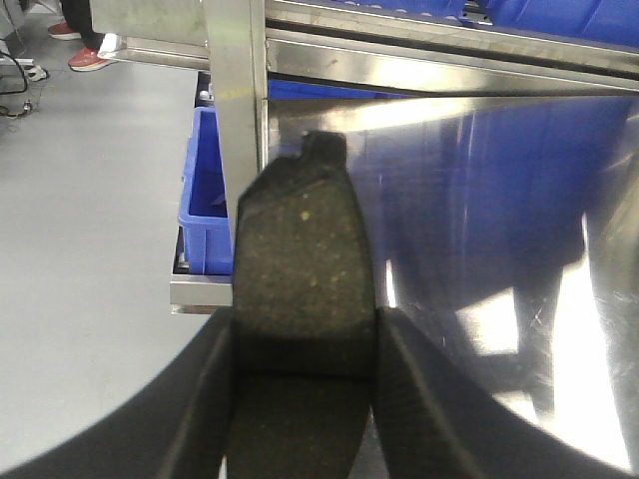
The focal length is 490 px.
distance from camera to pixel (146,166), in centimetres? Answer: I'd estimate 170.1 centimetres.
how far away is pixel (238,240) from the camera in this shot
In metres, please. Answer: It's 0.111 metres away.
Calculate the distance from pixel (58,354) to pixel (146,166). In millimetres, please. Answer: I get 719 millimetres.
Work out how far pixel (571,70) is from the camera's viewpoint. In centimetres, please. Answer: Maybe 66.2 centimetres.
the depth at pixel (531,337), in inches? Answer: The camera is 14.3 inches from pixel (531,337).
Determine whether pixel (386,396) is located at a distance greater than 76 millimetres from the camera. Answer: yes
